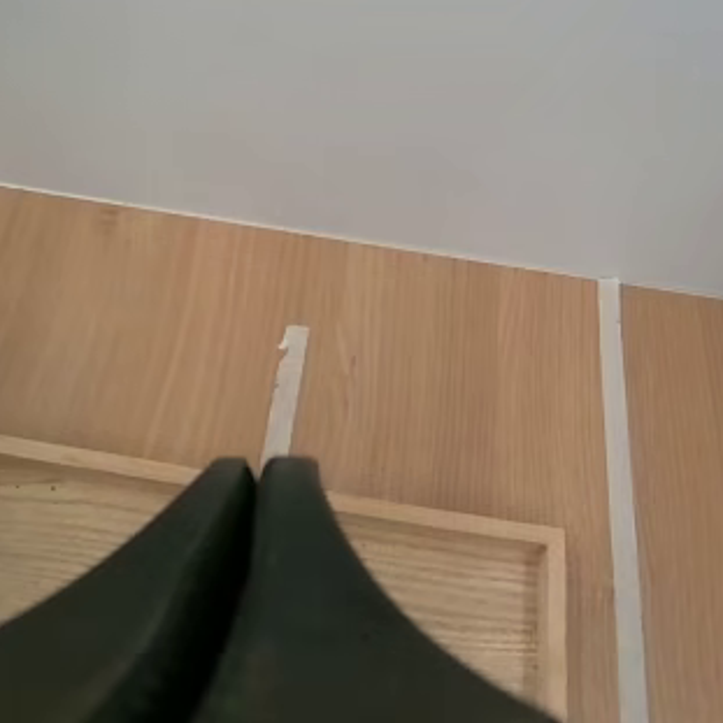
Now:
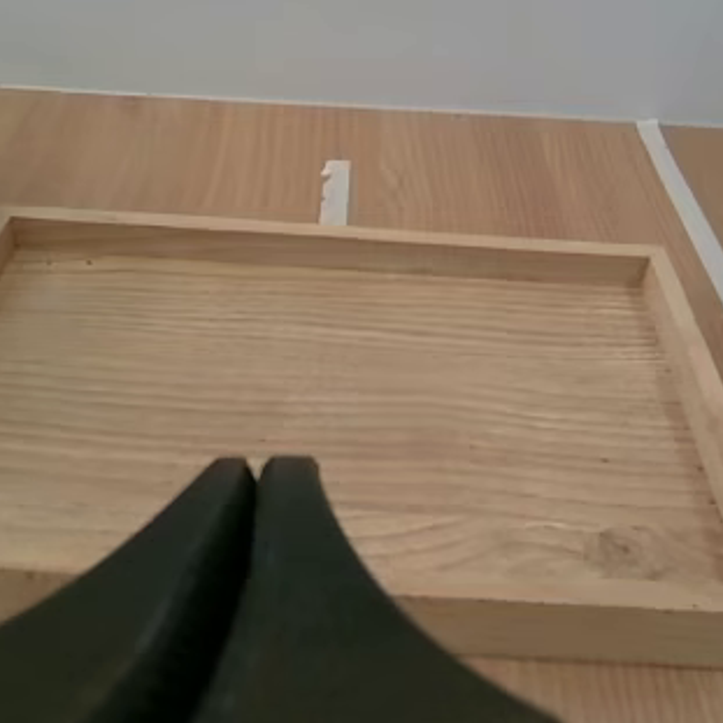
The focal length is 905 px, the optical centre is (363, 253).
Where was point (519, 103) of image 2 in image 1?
[487, 252]
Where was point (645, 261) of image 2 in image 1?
[543, 546]
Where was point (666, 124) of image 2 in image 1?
[627, 285]
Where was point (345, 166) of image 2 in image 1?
[303, 335]
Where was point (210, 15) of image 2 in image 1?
[184, 156]
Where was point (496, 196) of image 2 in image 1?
[439, 390]
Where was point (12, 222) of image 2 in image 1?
out of view
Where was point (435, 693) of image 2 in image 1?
on the gripper
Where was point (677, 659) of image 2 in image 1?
out of view
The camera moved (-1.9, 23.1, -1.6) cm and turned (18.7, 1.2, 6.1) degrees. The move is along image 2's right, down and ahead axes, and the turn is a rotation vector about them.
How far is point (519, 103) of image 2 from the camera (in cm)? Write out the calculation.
In image 1: (487, 252)
Lens distortion: small
Corrected for the turn = (487, 252) rotated by (-18.7, -1.2, -6.1) degrees = (489, 544)
Parallax in y = 544 - 103 = 441 px
Pixels from centre = 544 - 253 = 291 px
Depth = (focal length * move down - pixels from centre * move ahead) / parallax = (905 * 23.1 - 291 * (-1.6)) / 441 = (20905.5 - (-465.6)) / 441 = 21371.1 / 441 = 48.5 cm
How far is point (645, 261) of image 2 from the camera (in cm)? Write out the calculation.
In image 1: (543, 546)
Lens distortion: small
Corrected for the turn = (543, 546) rotated by (-18.7, -1.2, -6.1) degrees = (607, 897)
Parallax in y = 897 - 261 = 636 px
Pixels from centre = 897 - 253 = 644 px
Depth = (focal length * move down - pixels from centre * move ahead) / parallax = (905 * 23.1 - 644 * (-1.6)) / 636 = (20905.5 - (-1030.4)) / 636 = 21935.9 / 636 = 34.5 cm
